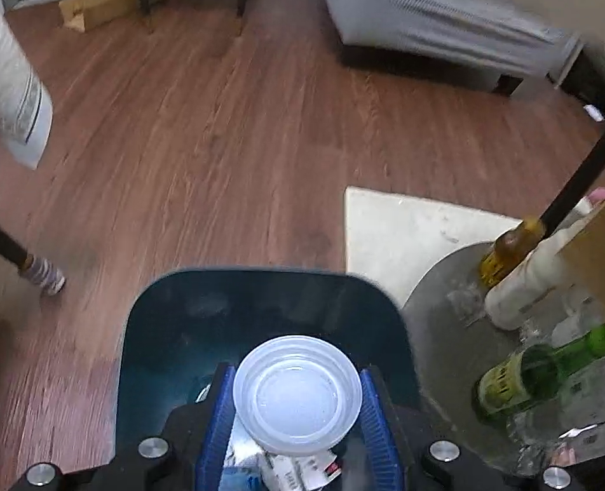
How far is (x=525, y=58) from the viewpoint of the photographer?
3.015 feet

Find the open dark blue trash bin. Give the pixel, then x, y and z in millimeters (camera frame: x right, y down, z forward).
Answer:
[261,300], at (-37, 50, 353)

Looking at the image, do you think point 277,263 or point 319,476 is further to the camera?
point 277,263

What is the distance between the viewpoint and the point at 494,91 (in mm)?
1121

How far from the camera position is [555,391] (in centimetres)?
31.8

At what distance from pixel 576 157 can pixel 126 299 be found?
129.9 cm

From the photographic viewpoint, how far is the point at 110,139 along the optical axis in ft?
2.547

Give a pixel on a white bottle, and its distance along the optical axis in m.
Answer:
(522,288), 0.416 m

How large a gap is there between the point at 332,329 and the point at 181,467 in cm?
33.3

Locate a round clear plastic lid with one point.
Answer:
[296, 396]

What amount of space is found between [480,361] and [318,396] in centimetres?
41.0

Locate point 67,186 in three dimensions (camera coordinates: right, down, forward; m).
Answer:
(-0.481, -0.130, 0.691)

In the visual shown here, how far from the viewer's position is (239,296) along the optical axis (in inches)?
13.52

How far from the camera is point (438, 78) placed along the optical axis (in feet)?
3.574

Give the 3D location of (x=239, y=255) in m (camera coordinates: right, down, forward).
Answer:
(-0.105, 0.017, 0.651)

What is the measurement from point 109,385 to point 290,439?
19.74 inches

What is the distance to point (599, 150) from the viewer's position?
1.153 feet

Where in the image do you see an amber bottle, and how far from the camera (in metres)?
(509, 249), 0.456 metres

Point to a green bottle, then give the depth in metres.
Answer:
[548, 370], 0.321 metres

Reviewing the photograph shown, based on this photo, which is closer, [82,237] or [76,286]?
[76,286]

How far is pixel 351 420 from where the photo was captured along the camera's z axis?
116 millimetres

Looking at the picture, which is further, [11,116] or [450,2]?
[450,2]
